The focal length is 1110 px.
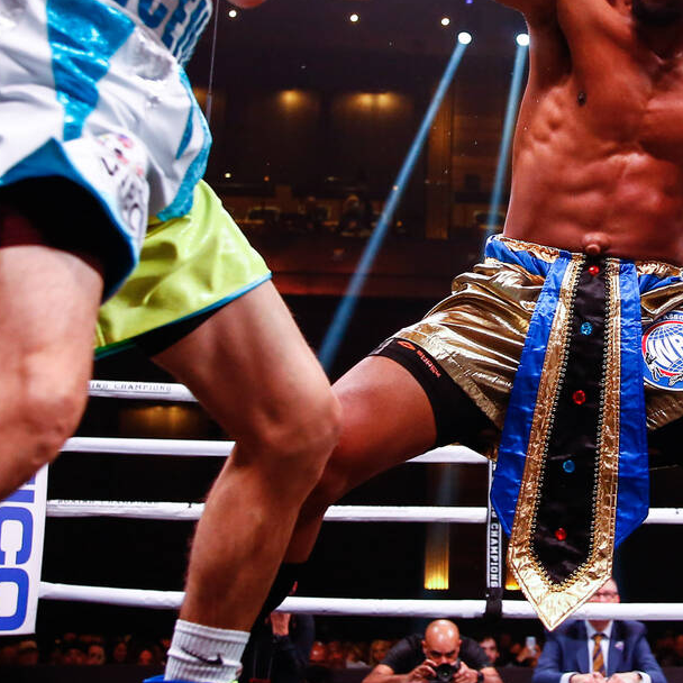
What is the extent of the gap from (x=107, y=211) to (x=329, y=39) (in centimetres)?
1299

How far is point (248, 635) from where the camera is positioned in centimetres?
144

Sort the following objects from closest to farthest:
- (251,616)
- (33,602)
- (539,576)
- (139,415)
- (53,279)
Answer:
(53,279)
(251,616)
(539,576)
(33,602)
(139,415)

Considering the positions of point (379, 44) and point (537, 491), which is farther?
point (379, 44)

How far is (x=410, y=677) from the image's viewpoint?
3826 mm

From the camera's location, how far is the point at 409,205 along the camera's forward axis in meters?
13.2

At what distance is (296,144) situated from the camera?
45.7 ft

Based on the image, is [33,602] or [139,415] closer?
[33,602]

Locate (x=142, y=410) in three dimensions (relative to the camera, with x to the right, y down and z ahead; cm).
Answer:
(-218, 74, 1228)

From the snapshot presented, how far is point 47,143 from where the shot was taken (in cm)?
100

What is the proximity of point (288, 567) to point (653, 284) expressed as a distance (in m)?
0.78

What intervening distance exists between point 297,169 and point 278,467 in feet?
42.0

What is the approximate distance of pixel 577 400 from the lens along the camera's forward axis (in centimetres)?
185

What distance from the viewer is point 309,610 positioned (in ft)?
11.5

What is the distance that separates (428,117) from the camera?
538 inches

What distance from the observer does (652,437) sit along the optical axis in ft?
6.06

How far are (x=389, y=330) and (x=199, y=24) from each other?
10215mm

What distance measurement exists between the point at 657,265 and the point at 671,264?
1.3 inches

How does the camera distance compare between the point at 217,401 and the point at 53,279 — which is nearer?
the point at 53,279

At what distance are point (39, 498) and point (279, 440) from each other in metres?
2.18

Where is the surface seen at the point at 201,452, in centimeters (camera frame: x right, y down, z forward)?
(-44, 35, 357)

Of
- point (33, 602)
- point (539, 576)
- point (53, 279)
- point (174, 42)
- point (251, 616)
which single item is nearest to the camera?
point (53, 279)

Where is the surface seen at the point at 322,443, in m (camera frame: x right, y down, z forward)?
(-0.02, 0.13, 1.41)
